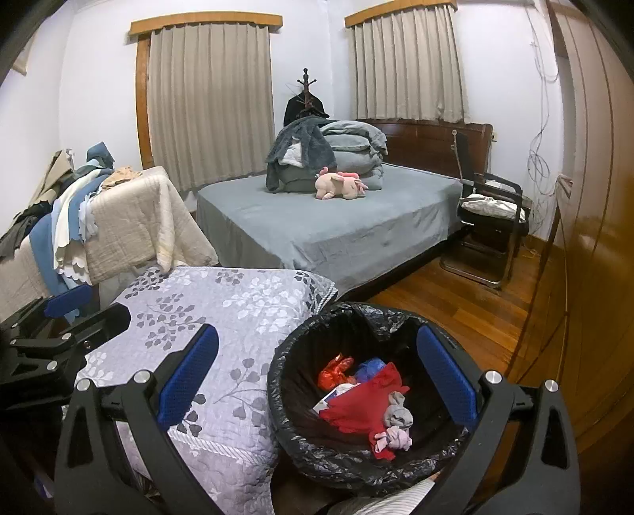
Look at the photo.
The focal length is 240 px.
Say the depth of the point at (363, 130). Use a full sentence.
Looking through the camera, the point at (363, 130) is about 1.411 metres away.
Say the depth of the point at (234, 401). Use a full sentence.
Looking through the camera, the point at (234, 401) is about 0.317 metres away.
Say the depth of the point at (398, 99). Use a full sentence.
Looking through the camera, the point at (398, 99) is about 2.142 metres away.
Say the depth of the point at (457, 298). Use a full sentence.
Looking through the camera, the point at (457, 298) is about 1.232 metres away.
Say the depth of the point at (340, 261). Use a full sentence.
Looking through the camera, the point at (340, 261) is about 1.034 metres away.
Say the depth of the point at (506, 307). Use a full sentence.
Looking through the camera, the point at (506, 307) is about 1.096 metres away.
